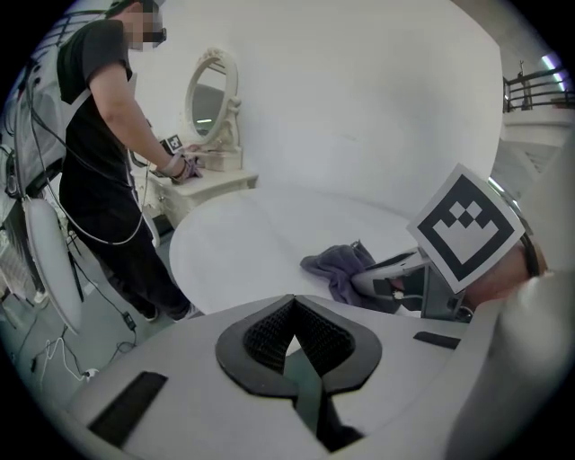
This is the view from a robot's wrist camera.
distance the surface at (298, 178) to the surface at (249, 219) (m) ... 0.456
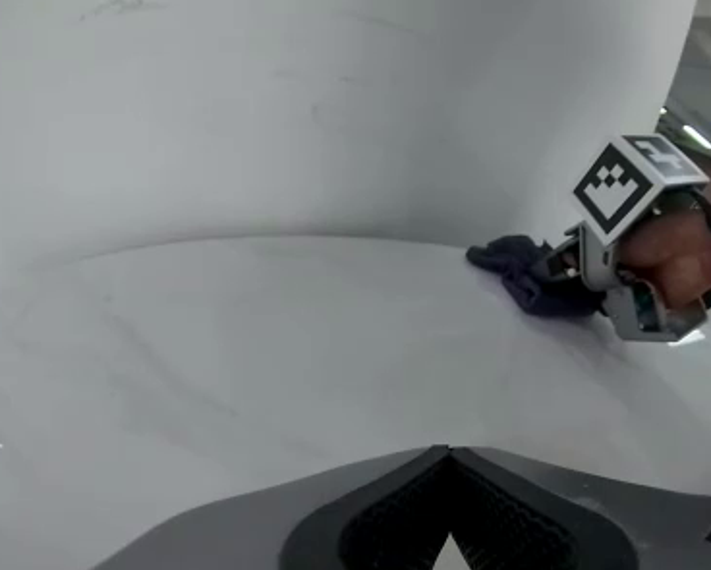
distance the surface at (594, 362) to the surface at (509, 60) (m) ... 0.371
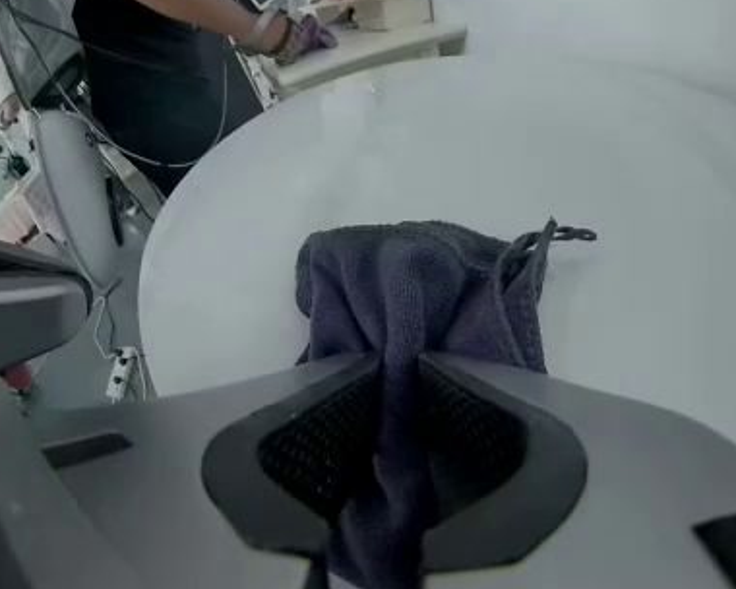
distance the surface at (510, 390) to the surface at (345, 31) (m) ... 0.943
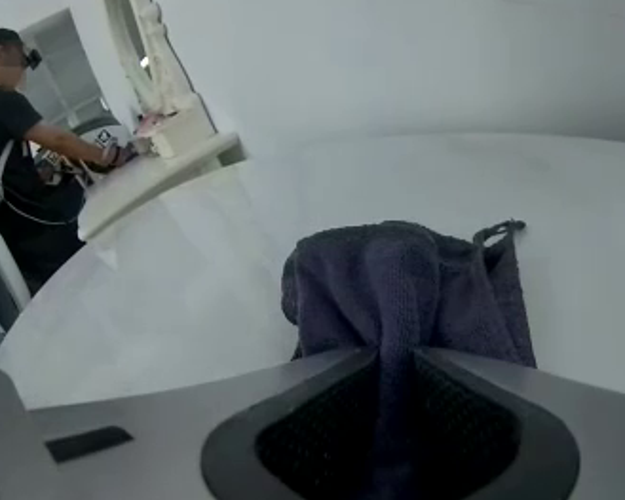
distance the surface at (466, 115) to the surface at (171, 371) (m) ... 0.354
